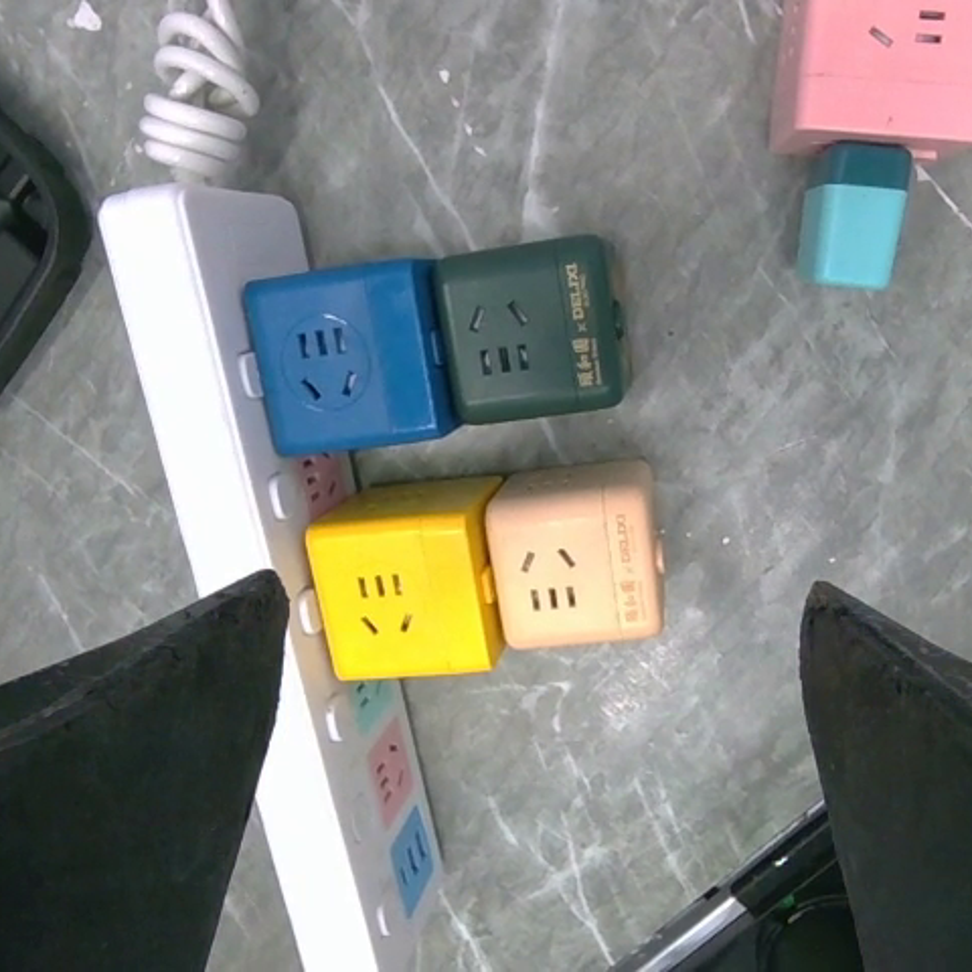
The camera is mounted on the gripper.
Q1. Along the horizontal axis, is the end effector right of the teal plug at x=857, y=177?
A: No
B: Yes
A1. A

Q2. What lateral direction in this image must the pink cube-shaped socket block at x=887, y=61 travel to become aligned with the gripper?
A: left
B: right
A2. A

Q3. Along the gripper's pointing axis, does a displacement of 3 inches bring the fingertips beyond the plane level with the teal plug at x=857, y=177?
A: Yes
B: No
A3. B

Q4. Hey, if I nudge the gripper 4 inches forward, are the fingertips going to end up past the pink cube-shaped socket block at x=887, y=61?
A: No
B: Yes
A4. A

